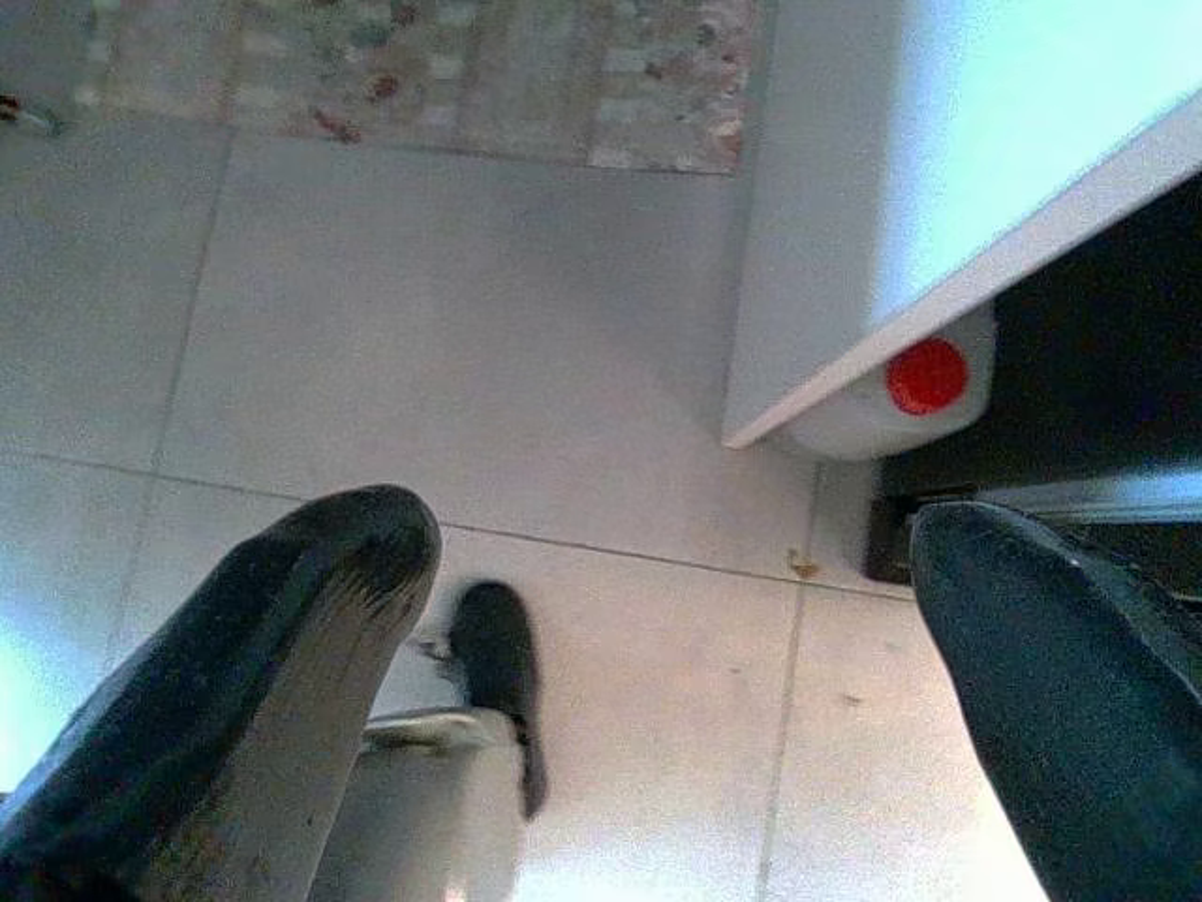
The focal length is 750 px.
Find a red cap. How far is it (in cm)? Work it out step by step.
Pixel: (924, 376)
Edge pixels: (891, 400), (964, 357)
Apparent size = √((964 - 891)² + (400 - 357)²) = 85 px
Real size ≈ 4.9 cm
Distance from the camera = focal length · real size / apparent size = 750 · 4.9 / 85 = 43.2 cm
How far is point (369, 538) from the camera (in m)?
0.080
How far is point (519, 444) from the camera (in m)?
0.658
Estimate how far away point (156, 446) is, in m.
0.662
